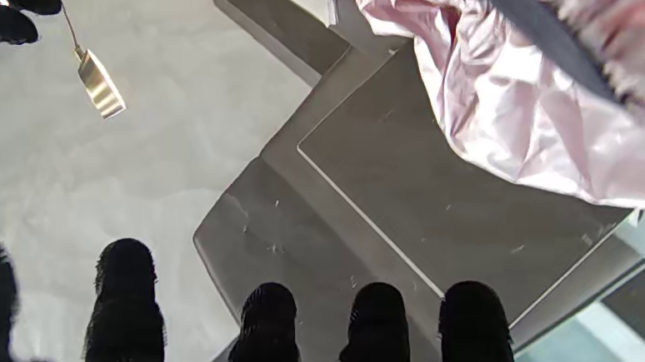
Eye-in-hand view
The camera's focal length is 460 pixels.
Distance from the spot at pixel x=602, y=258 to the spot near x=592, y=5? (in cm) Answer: Around 46.7 centimeters, point to point.
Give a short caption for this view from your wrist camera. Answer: Shiny pink material above a grey surface
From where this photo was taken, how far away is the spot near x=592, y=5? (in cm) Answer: 10.0 centimeters, roughly.
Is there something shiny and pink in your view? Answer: Yes, there is a shiny pink material at the upper right.
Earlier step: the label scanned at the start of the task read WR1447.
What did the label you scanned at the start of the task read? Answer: The label read WR1447.
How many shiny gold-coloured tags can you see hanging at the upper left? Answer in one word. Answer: One
